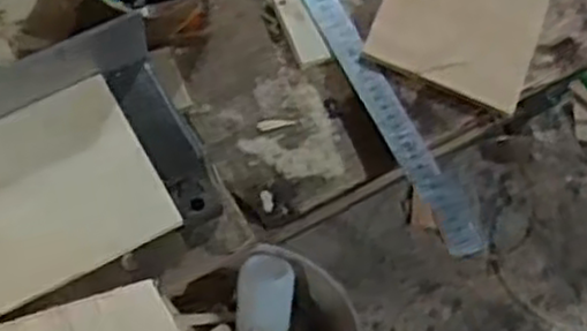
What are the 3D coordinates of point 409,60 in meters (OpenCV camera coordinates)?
(0.096, -0.088, 0.723)

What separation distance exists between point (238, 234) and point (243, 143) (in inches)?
3.05

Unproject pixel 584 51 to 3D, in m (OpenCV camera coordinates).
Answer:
(0.250, -0.099, 0.766)

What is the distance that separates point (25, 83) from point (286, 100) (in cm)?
22.9

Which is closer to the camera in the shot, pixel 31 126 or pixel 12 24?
pixel 31 126

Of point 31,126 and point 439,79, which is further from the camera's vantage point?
point 439,79

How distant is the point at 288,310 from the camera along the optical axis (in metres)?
1.121

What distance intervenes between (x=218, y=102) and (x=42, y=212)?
0.189m

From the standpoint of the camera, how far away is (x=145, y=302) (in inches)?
21.12

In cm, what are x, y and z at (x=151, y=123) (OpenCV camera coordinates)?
(-10.6, -3.1, 62.9)

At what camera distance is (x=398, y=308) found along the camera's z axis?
1.404 meters

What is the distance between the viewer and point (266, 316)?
111.7 centimetres

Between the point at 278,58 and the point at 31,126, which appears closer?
the point at 31,126

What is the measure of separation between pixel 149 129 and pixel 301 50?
0.171m

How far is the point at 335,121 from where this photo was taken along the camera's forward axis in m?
0.715

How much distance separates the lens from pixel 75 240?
58.6 centimetres

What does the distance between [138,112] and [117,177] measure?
56 mm

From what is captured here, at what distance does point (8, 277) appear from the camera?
1.866 feet

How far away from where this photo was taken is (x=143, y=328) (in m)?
0.526

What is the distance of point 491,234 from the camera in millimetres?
1489

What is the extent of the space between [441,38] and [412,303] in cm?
75.3
